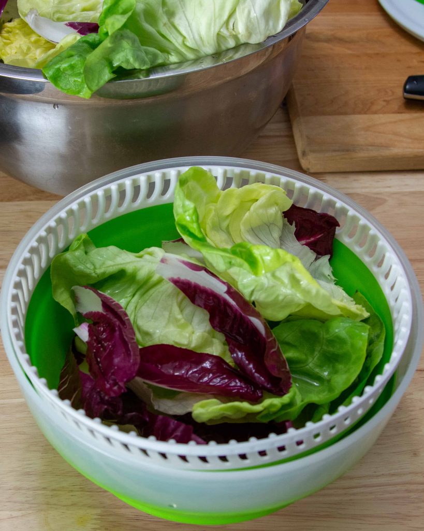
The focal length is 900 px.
Operator: in the picture how much farther away the point at (106, 161) is than the purple radicchio leaf at (232, 323)
Robot: 127 mm.
Operator: distance from camera to the green lettuce leaf at (248, 258)?
Robot: 505 mm.
Operator: what depth is the point at (149, 449) at
Robot: 452 mm.
Operator: How far from the camera would you say the point at (28, 157) is?
Robot: 655 mm.
Operator: Please determine how far apart the purple radicchio leaf at (232, 323) and the green lettuce leaf at (248, 258) are.
Robot: 42 mm.
